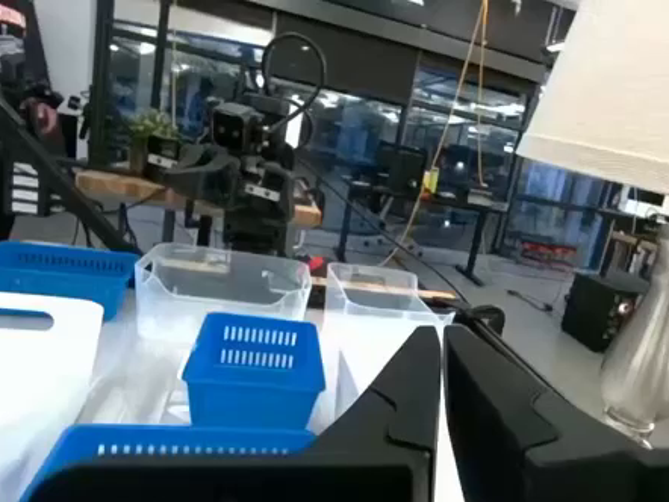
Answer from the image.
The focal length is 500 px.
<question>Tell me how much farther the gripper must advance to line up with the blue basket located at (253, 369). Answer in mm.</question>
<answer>349</answer>
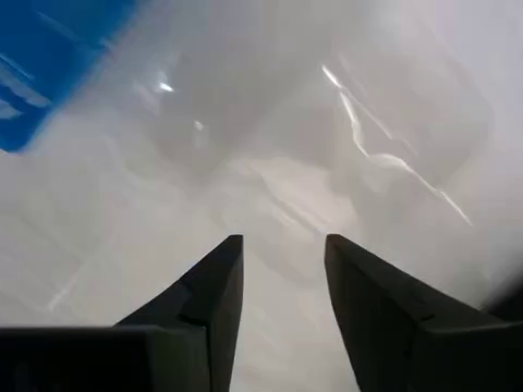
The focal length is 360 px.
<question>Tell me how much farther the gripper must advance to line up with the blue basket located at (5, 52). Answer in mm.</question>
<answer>118</answer>
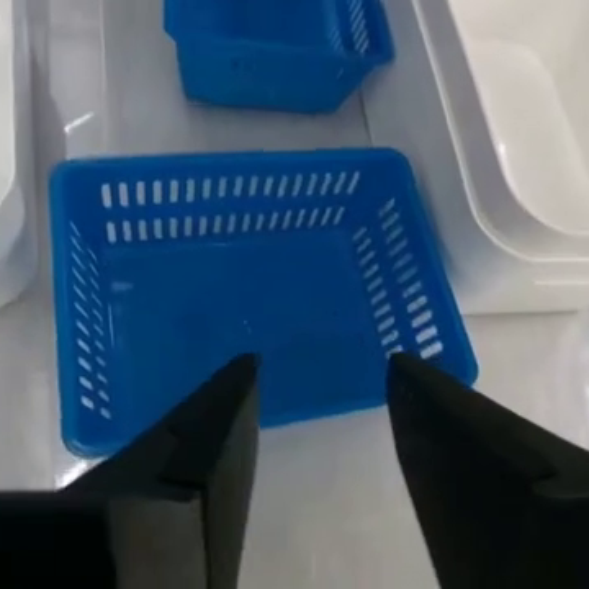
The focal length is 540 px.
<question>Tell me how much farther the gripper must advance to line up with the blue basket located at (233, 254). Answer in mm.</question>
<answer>158</answer>
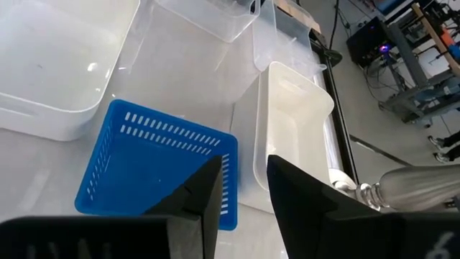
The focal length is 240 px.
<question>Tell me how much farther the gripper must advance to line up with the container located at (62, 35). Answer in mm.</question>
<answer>220</answer>
